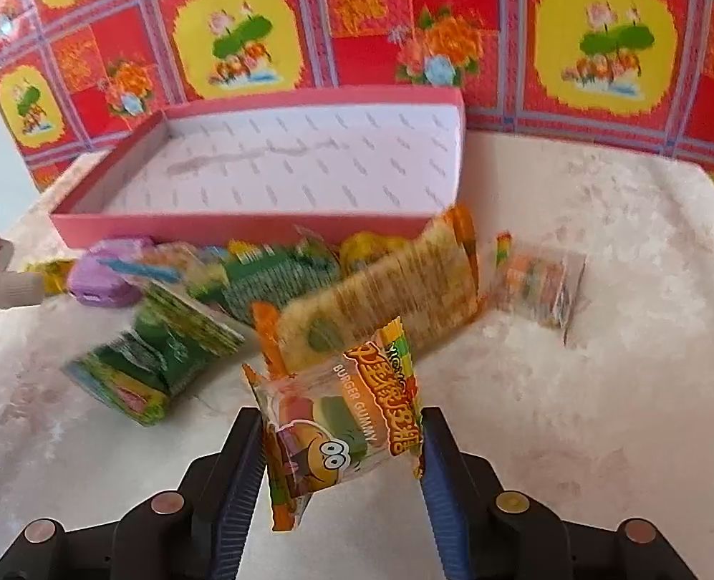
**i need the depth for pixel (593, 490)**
0.132 meters

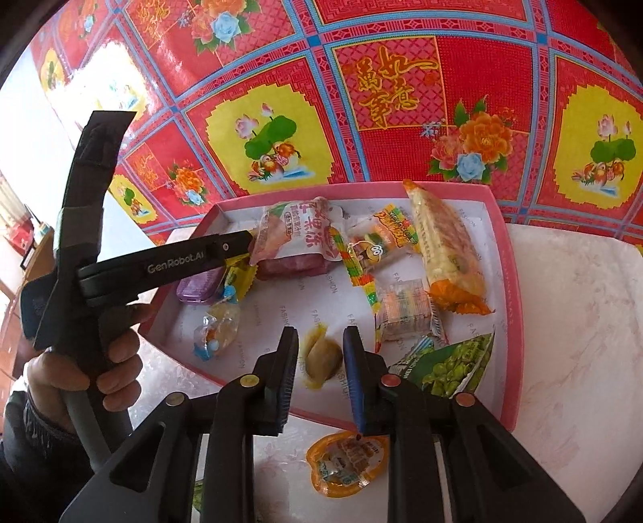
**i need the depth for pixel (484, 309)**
0.122 meters

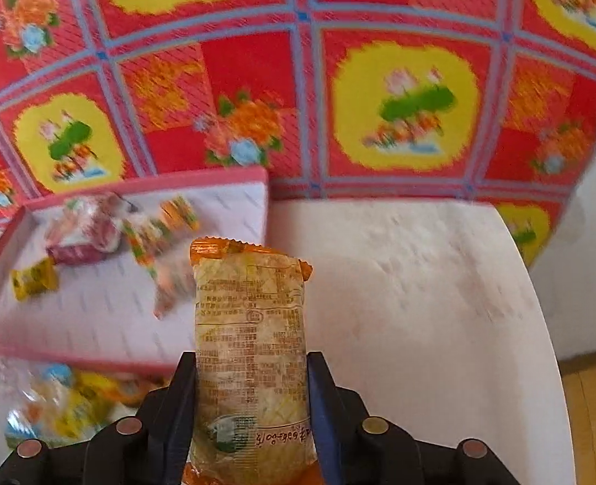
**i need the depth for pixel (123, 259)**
0.253 meters

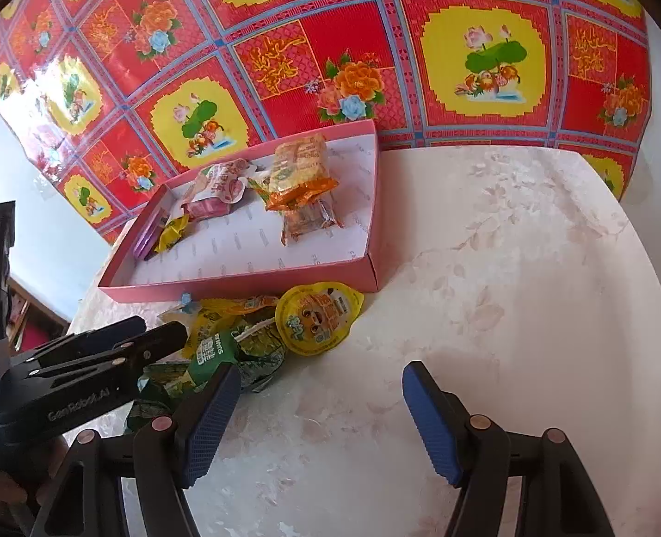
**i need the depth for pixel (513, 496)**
0.073 meters

